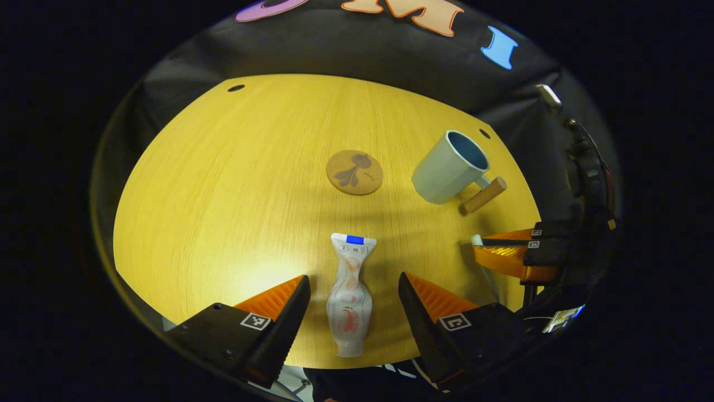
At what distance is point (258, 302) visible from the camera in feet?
0.289

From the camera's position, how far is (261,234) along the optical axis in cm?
17.7

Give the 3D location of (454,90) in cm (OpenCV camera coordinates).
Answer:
(36.2, -48.5, 45.5)

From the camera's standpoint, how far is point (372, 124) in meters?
0.329

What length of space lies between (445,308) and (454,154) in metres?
0.172

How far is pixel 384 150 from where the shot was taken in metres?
0.293

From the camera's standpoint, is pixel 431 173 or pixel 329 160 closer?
pixel 431 173

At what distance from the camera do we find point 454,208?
0.859ft

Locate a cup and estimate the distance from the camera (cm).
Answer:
(445,173), 19.8 cm

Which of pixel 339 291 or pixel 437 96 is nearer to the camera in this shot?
pixel 339 291

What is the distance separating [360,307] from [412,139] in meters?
0.340

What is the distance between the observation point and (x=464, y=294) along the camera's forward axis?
0.190m

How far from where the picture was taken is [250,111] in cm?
27.2

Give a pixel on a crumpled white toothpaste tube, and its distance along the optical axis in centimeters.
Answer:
(350, 292), 14.9 centimeters

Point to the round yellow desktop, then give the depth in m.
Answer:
[223,184], 0.191 m

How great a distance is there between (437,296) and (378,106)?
44.8cm

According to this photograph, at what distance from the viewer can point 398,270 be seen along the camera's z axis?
194 mm

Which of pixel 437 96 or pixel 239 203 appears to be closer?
pixel 239 203

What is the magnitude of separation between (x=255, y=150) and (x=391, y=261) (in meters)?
0.261

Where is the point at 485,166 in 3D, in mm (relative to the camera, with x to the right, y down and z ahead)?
(166, -58, 183)
